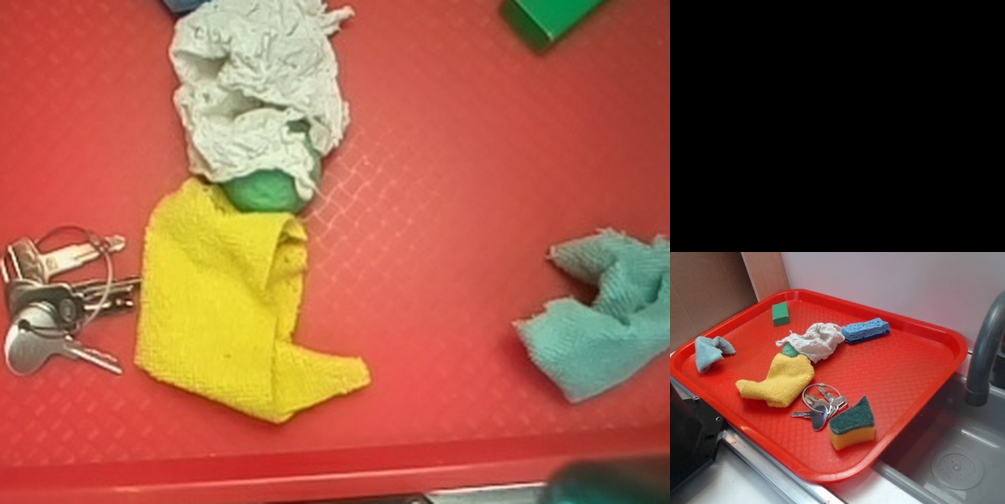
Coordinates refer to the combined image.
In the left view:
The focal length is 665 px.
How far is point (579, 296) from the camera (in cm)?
29.2
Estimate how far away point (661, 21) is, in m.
0.303
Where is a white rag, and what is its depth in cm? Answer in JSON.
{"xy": [258, 87], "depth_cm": 27.0}
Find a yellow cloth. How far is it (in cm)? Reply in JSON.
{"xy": [231, 306], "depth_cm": 27.5}
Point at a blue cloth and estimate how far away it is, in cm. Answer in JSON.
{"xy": [619, 310], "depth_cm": 26.3}
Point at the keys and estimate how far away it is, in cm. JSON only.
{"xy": [57, 301], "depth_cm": 28.3}
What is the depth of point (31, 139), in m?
0.290
